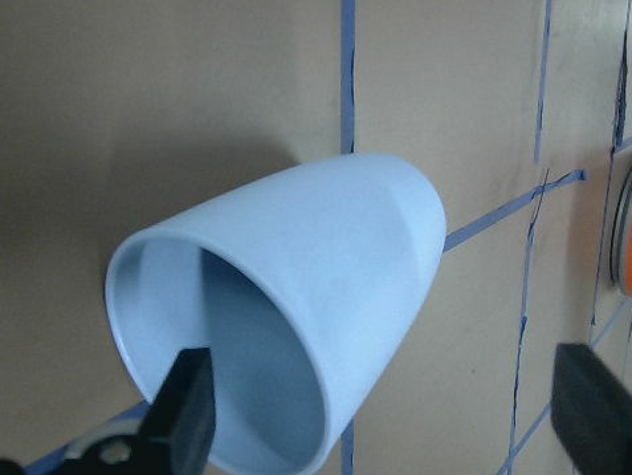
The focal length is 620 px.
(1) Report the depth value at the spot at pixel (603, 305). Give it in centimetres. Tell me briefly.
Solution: Along the camera's viewing axis, the spot at pixel (603, 305) is 73.5 centimetres out.
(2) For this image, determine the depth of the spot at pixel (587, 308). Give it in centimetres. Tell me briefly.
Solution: The z-distance from the camera to the spot at pixel (587, 308) is 67.6 centimetres.
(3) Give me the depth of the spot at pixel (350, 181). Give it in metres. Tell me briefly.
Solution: Looking through the camera, the spot at pixel (350, 181) is about 0.197 metres away.
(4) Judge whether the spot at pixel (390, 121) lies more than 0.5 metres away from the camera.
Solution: No.
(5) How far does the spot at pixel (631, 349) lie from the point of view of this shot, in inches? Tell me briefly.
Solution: The spot at pixel (631, 349) is at a depth of 36.9 inches.
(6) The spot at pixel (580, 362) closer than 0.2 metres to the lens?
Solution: Yes.
